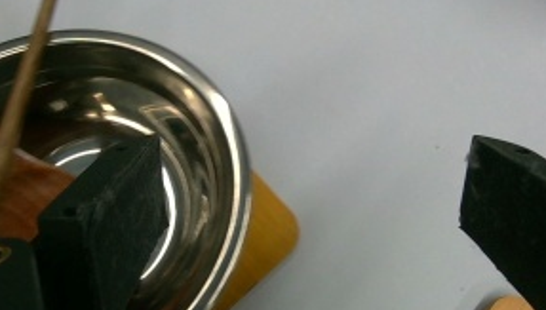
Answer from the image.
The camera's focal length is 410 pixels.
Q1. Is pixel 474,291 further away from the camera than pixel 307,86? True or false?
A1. false

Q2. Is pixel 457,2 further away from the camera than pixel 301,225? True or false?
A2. true

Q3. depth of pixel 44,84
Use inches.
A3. Pixel 44,84 lies at roughly 6.8in from the camera.

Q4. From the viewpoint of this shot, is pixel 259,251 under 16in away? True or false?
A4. true

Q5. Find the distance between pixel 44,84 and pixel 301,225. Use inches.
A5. In the real scene, pixel 44,84 and pixel 301,225 are separated by 5.1in, point to point.

